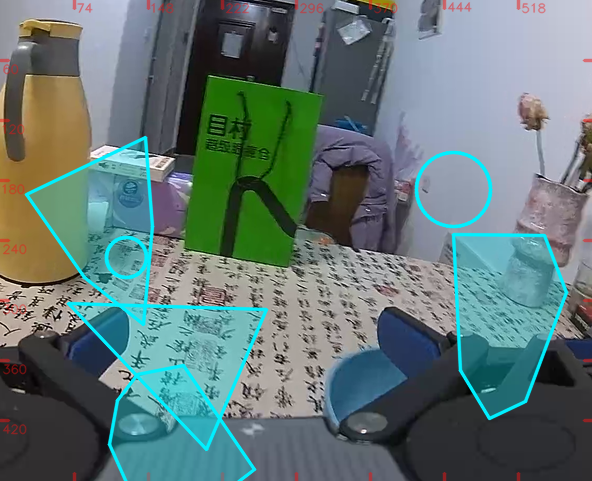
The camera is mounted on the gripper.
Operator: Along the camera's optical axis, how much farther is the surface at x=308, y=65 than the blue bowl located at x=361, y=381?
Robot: Roughly 14 feet.
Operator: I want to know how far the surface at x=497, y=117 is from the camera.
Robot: Roughly 5 feet.
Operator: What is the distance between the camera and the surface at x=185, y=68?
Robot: Roughly 14 feet.
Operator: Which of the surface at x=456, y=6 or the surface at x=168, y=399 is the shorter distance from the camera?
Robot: The surface at x=168, y=399.
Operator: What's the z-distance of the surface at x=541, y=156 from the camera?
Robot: Roughly 2 feet.
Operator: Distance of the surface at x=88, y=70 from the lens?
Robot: Roughly 8 feet.
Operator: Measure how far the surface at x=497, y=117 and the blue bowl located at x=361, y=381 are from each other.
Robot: Roughly 5 feet.
